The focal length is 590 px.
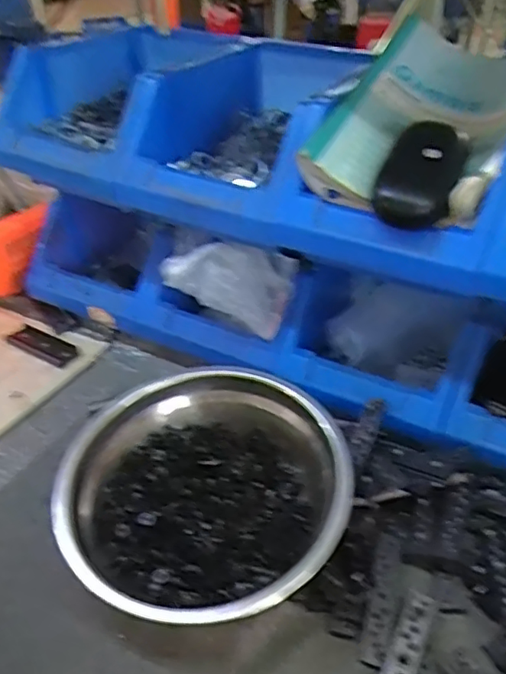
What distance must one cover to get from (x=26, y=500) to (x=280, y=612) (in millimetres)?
224

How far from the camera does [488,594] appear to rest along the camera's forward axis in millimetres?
386

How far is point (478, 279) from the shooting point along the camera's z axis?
0.394 metres

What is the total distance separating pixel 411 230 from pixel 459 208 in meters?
0.034

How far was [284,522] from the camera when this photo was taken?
421mm

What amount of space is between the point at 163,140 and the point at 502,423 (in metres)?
0.371

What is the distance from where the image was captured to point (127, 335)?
63.9 centimetres

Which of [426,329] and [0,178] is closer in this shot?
[426,329]

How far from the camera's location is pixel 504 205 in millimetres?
380

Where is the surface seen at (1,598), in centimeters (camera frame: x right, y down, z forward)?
(-17.2, 17.9, 40.2)

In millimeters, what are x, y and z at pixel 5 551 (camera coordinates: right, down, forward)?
(-181, 157, 431)

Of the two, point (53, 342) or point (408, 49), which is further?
point (53, 342)

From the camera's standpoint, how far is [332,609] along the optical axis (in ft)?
1.250

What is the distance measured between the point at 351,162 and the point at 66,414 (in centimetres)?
34.0

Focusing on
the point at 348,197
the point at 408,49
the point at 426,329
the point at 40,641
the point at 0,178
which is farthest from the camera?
the point at 0,178

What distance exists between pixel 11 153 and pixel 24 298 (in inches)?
7.21

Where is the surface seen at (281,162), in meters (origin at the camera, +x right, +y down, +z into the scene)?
(0.022, -0.130, 0.456)

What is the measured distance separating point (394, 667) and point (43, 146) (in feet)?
1.702

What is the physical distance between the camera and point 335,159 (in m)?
0.434

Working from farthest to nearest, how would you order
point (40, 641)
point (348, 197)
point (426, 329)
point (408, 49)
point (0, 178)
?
point (0, 178) → point (426, 329) → point (408, 49) → point (348, 197) → point (40, 641)

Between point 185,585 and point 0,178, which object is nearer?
point 185,585

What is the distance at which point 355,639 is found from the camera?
365 millimetres

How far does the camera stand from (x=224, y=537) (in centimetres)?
42.1
